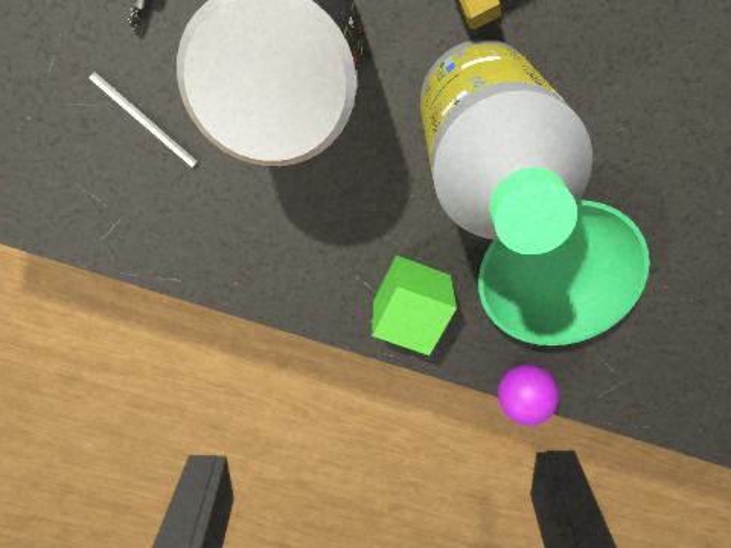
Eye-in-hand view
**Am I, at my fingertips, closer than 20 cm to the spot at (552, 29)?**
No

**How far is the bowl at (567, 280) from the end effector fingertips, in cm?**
~30.2 cm

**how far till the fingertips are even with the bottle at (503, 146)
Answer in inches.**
~5.0 in

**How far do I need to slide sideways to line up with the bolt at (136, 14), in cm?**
Left 12.9 cm

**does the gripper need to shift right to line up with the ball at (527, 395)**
Yes

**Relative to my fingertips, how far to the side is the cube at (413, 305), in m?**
Right 0.023 m

